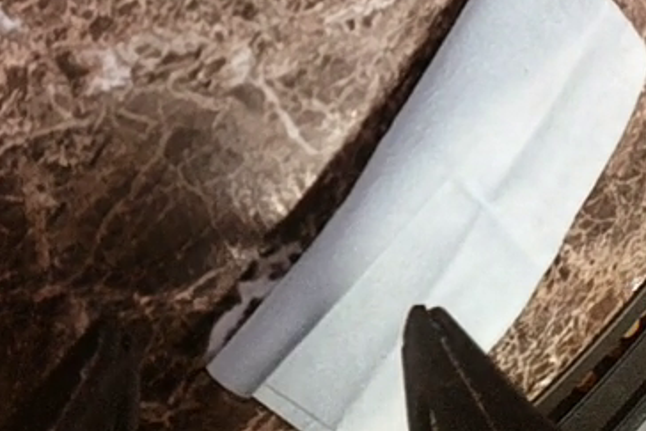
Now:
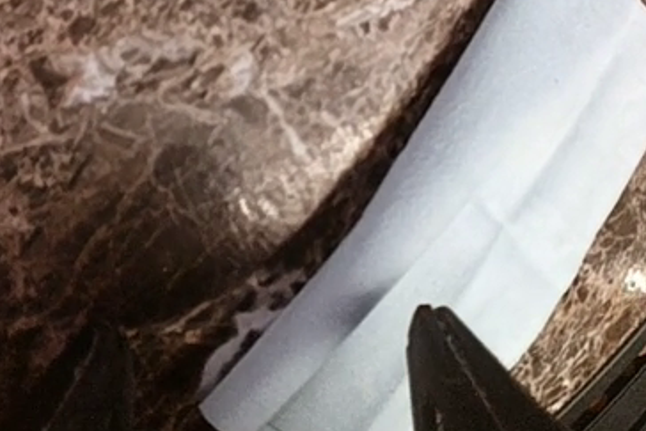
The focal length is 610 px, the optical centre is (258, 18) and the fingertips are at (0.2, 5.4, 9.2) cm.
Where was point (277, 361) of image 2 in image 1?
[276, 327]
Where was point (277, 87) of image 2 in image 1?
[273, 78]
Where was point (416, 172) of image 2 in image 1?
[397, 151]
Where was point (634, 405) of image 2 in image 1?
[623, 384]
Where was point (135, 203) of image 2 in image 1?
[148, 180]
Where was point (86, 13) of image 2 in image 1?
[104, 13]
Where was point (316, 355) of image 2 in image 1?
[311, 322]
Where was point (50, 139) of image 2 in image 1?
[73, 123]
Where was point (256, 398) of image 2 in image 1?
[258, 361]
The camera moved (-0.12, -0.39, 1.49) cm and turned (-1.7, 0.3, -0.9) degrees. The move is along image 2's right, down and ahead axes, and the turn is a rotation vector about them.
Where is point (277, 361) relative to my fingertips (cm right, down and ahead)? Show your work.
In image 1: (276, 327)
Lens distortion: too large to triangulate
Estimated depth ~ 9.8 cm
Right of the camera ~ 0.3 cm
Down from the camera ~ 6.1 cm
Offset = (right, down, depth) - fingertips = (0.3, 6.1, 9.8) - (0.2, 5.4, 9.2) = (0.1, 0.7, 0.6) cm
Between the fingers? yes
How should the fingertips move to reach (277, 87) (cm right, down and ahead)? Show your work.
In image 1: (273, 78)
Lens distortion: small
With the camera's turn undone = (273, 78) rotated by (1.7, -0.3, 0.9) degrees = (269, 60)
Shift in y = 60 - 87 = -27 px
Pixels from centre = 60 - 18 = 42 px
Depth = (focal length * move down - pixels from centre * move ahead) / shift = (610 * (-0.39) - 42 * 1.49) / (-27) = (-237.9 - 62.58) / (-27) = -300.48 / (-27) = 11.1 cm
Right of the camera = (x - centre x) * depth / focal length = (277 - 258) * 11.1 / 610 = 0.3 cm
Down from the camera = (y - centre y) * depth / focal length = (87 - 18) * 11.1 / 610 = 1.3 cm
Offset = (right, down, depth) - fingertips = (0.3, 1.3, 11.1) - (0.2, 5.4, 9.2) = (0.1, -4.1, 1.9) cm
Between the fingers? no
